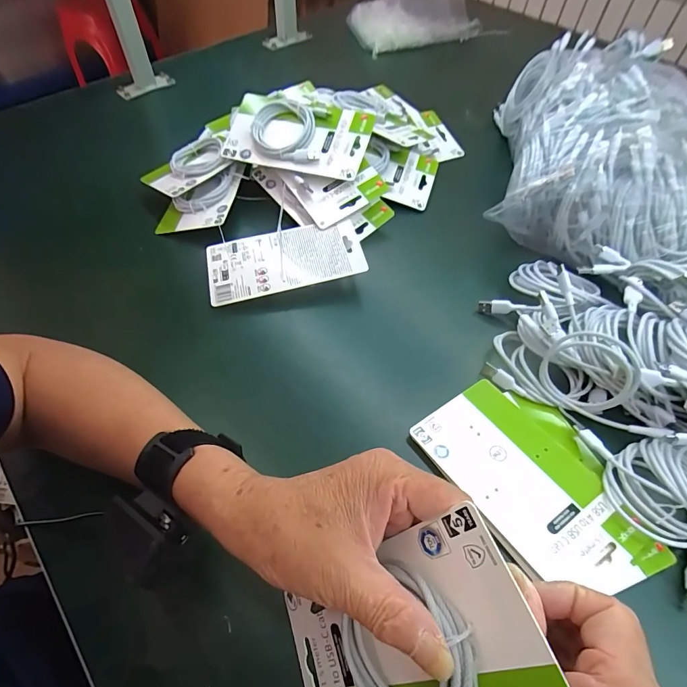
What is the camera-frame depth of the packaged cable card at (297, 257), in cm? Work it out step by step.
Opposite edges: (208, 278), (360, 243)
Real span parallel to the image plane ≈ 18.5 cm
Apparent span = √((360 − 208)² + (278 − 243)²) = 156 px
Focal length ≈ 390 px
Distance = focal length × real span / apparent span = 390 × 18.5 / 156 = 46.2 cm
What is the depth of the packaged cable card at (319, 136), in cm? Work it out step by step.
Opposite edges: (230, 125), (366, 149)
Real span parallel to the image plane ≈ 17.9 cm
Apparent span = √((366 − 230)² + (149 − 125)²) = 138 px
Distance = focal length × real span / apparent span = 390 × 17.9 / 138 = 50.6 cm
